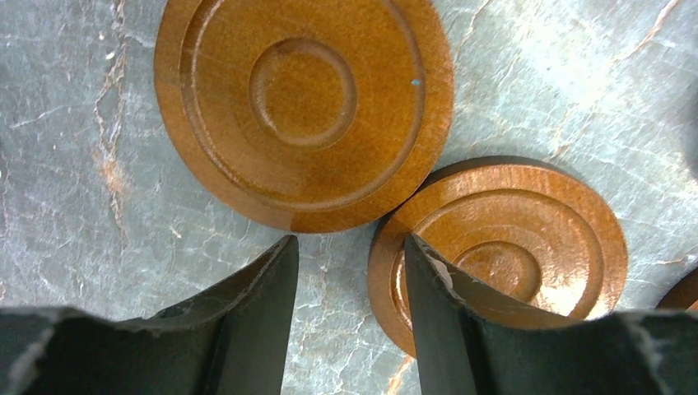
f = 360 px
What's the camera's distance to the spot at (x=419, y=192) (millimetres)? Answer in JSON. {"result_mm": 142}
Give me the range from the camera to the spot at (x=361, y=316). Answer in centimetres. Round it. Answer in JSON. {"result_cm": 18}
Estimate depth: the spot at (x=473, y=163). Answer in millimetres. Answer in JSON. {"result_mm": 141}
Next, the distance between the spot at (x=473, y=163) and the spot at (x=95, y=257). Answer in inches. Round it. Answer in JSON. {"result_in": 7}
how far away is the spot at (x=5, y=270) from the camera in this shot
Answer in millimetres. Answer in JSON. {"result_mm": 184}
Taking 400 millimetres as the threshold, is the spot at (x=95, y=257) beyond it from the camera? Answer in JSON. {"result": false}
